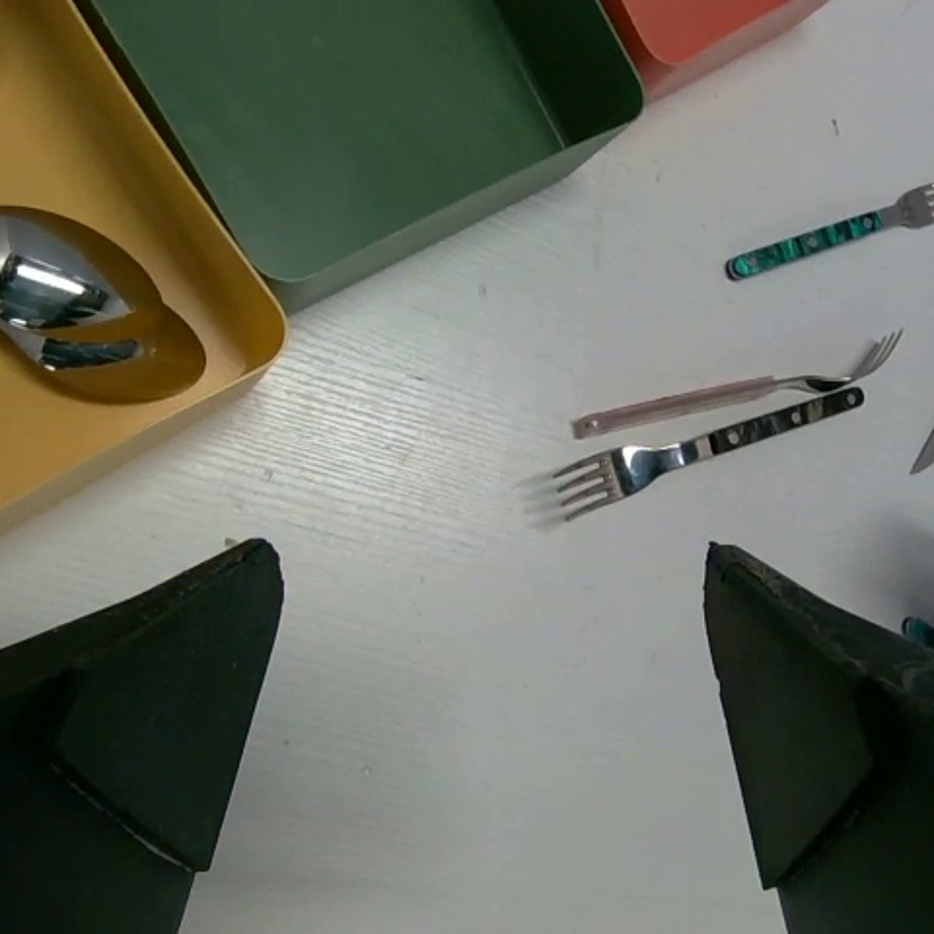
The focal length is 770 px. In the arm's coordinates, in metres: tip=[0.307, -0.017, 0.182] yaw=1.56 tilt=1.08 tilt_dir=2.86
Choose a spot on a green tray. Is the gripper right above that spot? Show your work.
Green tray: at (347, 131)
Where the gripper would land: (309, 566)
Offset right in the picture ≈ 0.006 m
Offset up in the picture ≈ 0.181 m
Picture right, in the arm's axes = (cos(yaw), sin(yaw)) = (cos(1.56), sin(1.56)) = (0.011, 1.000)
Picture up, in the arm's axes = (-sin(yaw), cos(yaw)) = (-1.000, 0.011)
Move = offset right × picture right + offset up × picture up = 0.006 × (0.011, 1.000) + 0.181 × (-1.000, 0.011) = (-0.181, 0.008) m
Goal = tip + move = (0.307, -0.017) + (-0.181, 0.008) = (0.126, -0.009) m
Distance to move = √((-0.181)² + 0.008²) = 0.181 m
Lined up (within 0.02 m)? 0.181 ≥ 0.02, so no
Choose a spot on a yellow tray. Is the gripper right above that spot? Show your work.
Yellow tray: at (49, 135)
Where the gripper would land: (309, 566)
Offset right in the picture ≈ -0.101 m
Offset up in the picture ≈ 0.153 m
Picture right, in the arm's axes = (cos(yaw), sin(yaw)) = (cos(1.56), sin(1.56)) = (0.011, 1.000)
Picture up, in the arm's axes = (-sin(yaw), cos(yaw)) = (-1.000, 0.011)
Move = offset right × picture right + offset up × picture up = -0.101 × (0.011, 1.000) + 0.153 × (-1.000, 0.011) = (-0.154, -0.099) m
Goal = tip + move = (0.307, -0.017) + (-0.154, -0.099) = (0.153, -0.116) m
Distance to move = √((-0.154)² + (-0.099)²) = 0.183 m
Lined up (within 0.02 m)? 0.183 ≥ 0.02, so no
